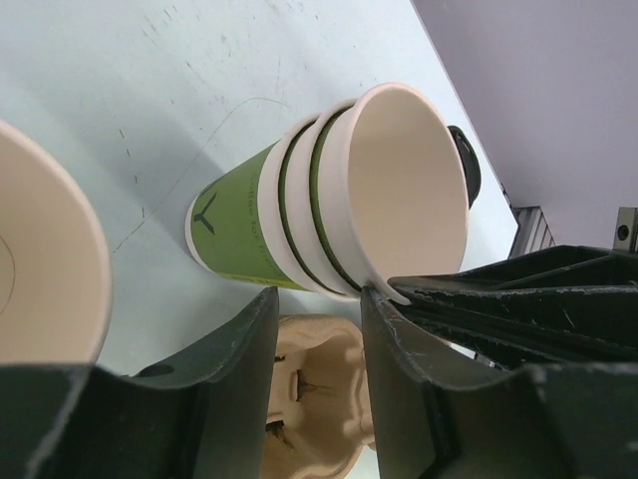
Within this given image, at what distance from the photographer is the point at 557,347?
0.11m

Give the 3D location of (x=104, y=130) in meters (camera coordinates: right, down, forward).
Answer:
(-0.118, -0.060, 0.208)

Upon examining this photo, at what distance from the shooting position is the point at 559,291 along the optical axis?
114mm

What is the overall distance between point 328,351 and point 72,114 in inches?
8.05

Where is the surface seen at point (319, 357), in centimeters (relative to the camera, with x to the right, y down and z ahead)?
(-0.2, 8.0, 27.0)

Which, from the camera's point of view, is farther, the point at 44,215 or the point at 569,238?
the point at 569,238

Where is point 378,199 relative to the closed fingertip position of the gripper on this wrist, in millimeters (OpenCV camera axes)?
(31, -40, 54)

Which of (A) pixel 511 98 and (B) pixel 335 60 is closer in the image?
(B) pixel 335 60

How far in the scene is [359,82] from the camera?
0.35m

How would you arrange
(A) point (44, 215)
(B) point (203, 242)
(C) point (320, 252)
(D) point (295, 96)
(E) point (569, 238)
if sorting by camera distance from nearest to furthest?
(A) point (44, 215) → (C) point (320, 252) → (B) point (203, 242) → (D) point (295, 96) → (E) point (569, 238)

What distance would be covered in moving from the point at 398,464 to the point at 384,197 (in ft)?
0.47

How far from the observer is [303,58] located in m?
0.31

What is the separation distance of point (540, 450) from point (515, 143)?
631 mm

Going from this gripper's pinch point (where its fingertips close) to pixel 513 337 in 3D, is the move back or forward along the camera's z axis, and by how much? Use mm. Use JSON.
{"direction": "back", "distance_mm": 27}

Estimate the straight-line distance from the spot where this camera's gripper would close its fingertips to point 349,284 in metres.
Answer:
0.01

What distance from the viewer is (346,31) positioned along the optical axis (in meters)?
0.34

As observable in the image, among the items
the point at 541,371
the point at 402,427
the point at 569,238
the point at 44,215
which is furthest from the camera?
the point at 569,238

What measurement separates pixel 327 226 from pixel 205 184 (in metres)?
0.14

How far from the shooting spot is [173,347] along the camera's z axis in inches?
9.11

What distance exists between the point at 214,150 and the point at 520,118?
471mm

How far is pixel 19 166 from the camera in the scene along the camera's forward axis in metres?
0.09

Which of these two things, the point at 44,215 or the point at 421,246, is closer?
the point at 44,215

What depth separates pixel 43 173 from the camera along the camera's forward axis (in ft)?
0.29

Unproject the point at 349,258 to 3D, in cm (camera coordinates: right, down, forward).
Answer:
(0.9, 0.6, 13.7)

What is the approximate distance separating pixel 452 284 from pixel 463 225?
4.8 centimetres

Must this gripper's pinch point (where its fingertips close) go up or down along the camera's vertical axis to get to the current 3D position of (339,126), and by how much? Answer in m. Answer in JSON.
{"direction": "up", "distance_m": 0.058}

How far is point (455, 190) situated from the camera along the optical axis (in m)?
0.18
